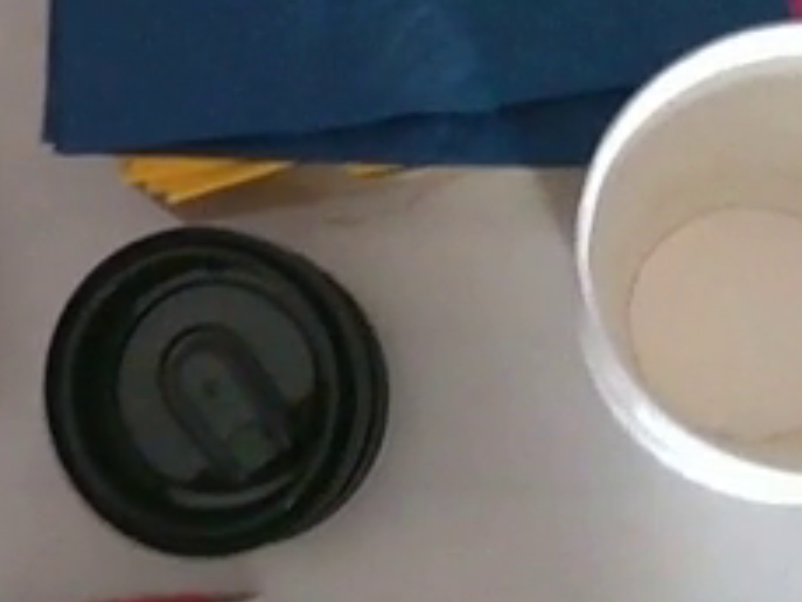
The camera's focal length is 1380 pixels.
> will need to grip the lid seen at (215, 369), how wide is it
About 9.5 cm
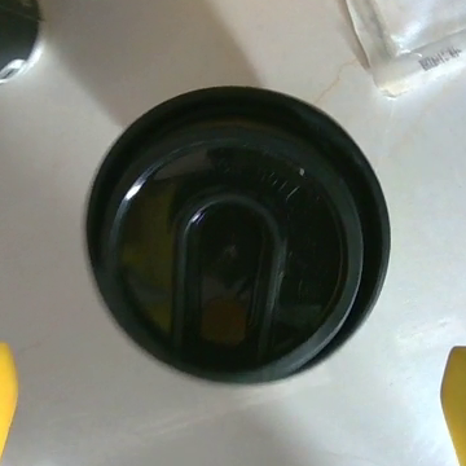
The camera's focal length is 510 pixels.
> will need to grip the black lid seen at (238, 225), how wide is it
About 8.4 cm
